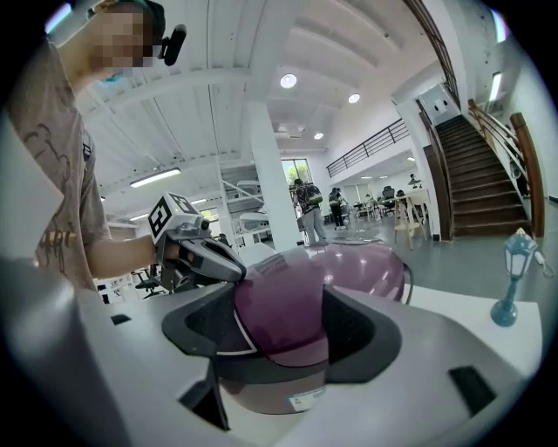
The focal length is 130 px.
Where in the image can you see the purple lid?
[349, 280]

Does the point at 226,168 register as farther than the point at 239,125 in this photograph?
No

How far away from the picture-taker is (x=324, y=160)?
300.65 inches

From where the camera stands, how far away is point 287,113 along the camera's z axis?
5161 millimetres

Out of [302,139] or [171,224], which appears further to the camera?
[302,139]

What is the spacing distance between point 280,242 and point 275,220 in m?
0.238

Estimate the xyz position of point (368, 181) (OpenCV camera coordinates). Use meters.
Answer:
(5.313, -2.388, 6.739)

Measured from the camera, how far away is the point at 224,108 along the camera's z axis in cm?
155.6

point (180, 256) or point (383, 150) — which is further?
point (383, 150)

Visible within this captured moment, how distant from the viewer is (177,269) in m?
0.189

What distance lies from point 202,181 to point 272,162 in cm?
338.6

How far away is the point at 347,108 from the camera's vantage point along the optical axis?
5.186m

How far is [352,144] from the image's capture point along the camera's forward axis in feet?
18.941

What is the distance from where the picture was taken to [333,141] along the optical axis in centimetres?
672.5

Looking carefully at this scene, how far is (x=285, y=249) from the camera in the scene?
1392mm

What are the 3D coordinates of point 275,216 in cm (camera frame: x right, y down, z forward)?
(-2.6, -4.9, 139.3)

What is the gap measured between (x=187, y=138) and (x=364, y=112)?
7.388 metres

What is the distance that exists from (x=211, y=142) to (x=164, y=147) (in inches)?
36.36
